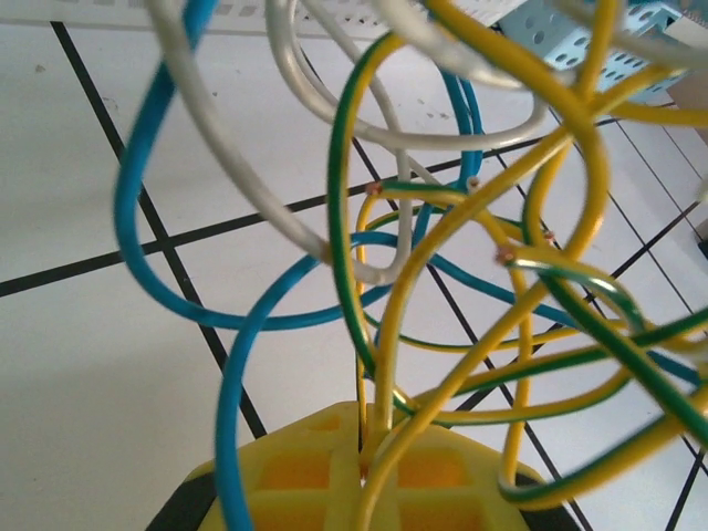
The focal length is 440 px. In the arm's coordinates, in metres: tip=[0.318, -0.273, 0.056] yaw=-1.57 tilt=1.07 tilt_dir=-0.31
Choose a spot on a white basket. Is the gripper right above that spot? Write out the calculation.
White basket: pixel (249, 21)
Going straight down, the gripper lands at: (278, 453)
Error right in the picture ≈ -0.035 m
Error up in the picture ≈ 0.167 m
Picture right, in the arm's axes = (cos(yaw), sin(yaw)) = (cos(-1.57), sin(-1.57)) = (0.001, -1.000)
Picture up, in the arm's axes = (-sin(yaw), cos(yaw)) = (1.000, 0.001)
Move = error right · picture right + error up · picture up = -0.035 · (0.001, -1.000) + 0.167 · (1.000, 0.001) = (0.167, 0.035) m
Goal = tip + move = (0.318, -0.273) + (0.167, 0.035) = (0.485, -0.238) m
Length of the move = √(0.167² + 0.035²) = 0.171 m
Lined up (within 0.02 m)? 0.171 ≥ 0.02, so no
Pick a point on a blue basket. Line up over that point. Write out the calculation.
Blue basket: pixel (534, 24)
Going straight down, the gripper lands at: (278, 453)
Error right in the picture ≈ 0.154 m
Error up in the picture ≈ 0.291 m
Picture right, in the arm's axes = (cos(yaw), sin(yaw)) = (cos(-1.57), sin(-1.57)) = (0.001, -1.000)
Picture up, in the arm's axes = (-sin(yaw), cos(yaw)) = (1.000, 0.001)
Move = error right · picture right + error up · picture up = 0.154 · (0.001, -1.000) + 0.291 · (1.000, 0.001) = (0.291, -0.154) m
Goal = tip + move = (0.318, -0.273) + (0.291, -0.154) = (0.609, -0.427) m
Length of the move = √(0.291² + (-0.154)²) = 0.329 m
Already lined up (within 0.02 m)? 0.329 ≥ 0.02, so no
